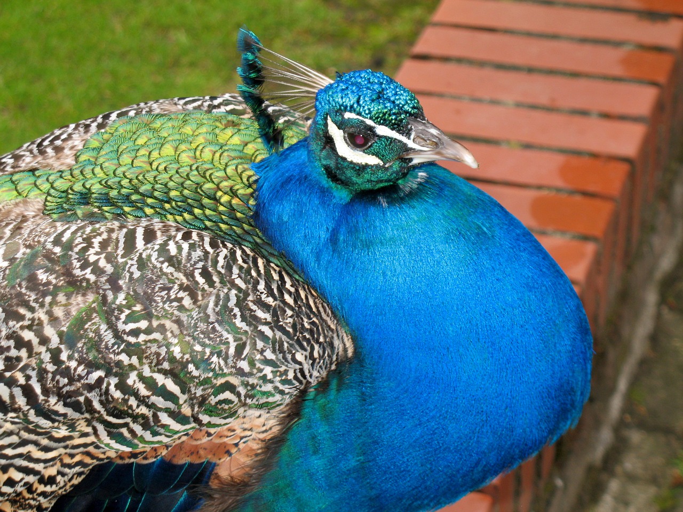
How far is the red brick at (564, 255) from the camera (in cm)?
239.6
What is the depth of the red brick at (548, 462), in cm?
240.3
